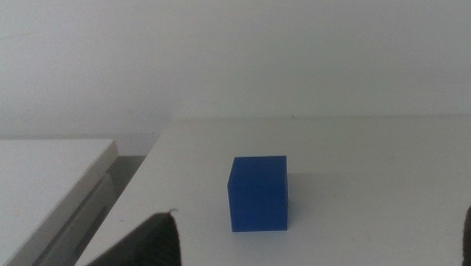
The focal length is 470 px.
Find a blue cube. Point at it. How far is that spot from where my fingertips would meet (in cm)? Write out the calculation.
Where the fingertips would meet: pixel (321, 244), depth ≈ 11.9 cm
Blue cube: pixel (259, 173), depth ≈ 41.9 cm
Forward = object depth - fingertip depth = 41.9 - 11.9 = 30.0 cm
Right of the fingertips ≈ -4.6 cm
Down from the fingertips ≈ 1.5 cm
Distance = sqrt(forward^2 + right^2 + down^2) = sqrt(30.0^2 + (-4.6)^2 + 1.5^2) = 30.4 cm
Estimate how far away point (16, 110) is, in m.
0.647
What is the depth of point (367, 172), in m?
0.515
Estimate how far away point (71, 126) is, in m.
0.657
